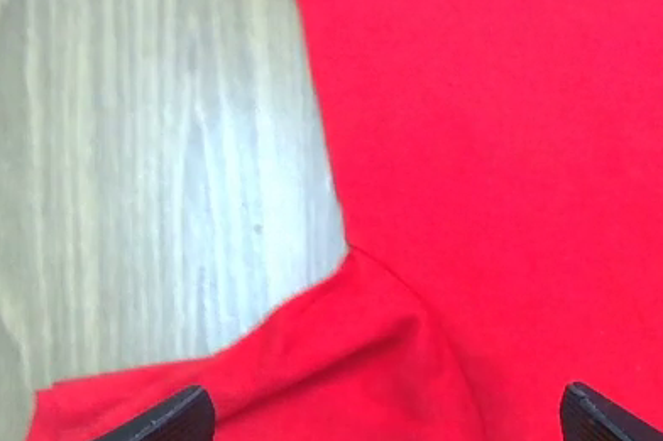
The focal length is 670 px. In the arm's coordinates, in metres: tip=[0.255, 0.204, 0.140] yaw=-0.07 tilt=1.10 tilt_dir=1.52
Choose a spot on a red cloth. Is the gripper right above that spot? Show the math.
Red cloth: at (533, 75)
Going straight down, the gripper lands at: (404, 433)
Offset right in the picture ≈ 0.061 m
Offset up in the picture ≈ 0.162 m
Picture right, in the arm's axes = (cos(yaw), sin(yaw)) = (cos(-0.07), sin(-0.07)) = (0.998, -0.070)
Picture up, in the arm's axes = (-sin(yaw), cos(yaw)) = (0.070, 0.998)
Move = offset right · picture right + offset up · picture up = 0.061 · (0.998, -0.070) + 0.162 · (0.070, 0.998) = (0.072, 0.157) m
New position = tip + move = (0.255, 0.204) + (0.072, 0.157) = (0.327, 0.361) m
Distance to move = √(0.072² + 0.157²) = 0.173 m
Lined up (within 0.02 m)? 0.173 ≥ 0.02, so no
